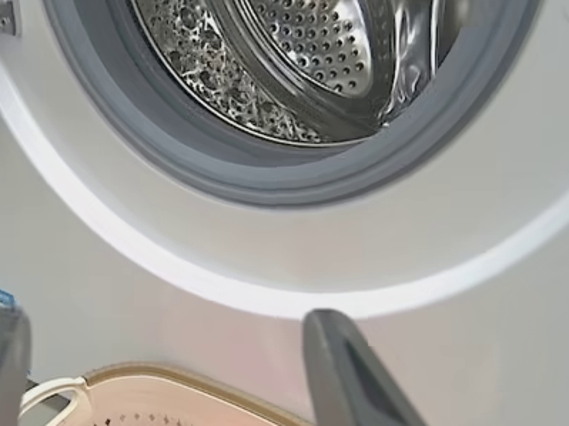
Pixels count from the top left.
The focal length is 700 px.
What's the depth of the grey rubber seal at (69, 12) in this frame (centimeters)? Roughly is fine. Close to 48 centimeters.
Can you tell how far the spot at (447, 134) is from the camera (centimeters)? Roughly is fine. Depth: 41 centimeters.
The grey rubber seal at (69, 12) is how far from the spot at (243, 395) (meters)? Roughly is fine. Somewhere around 0.30 meters.
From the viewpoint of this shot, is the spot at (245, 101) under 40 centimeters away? No.
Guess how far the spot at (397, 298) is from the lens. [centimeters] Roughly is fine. 45 centimeters.
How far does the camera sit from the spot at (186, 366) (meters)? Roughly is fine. I'd say 0.55 meters.
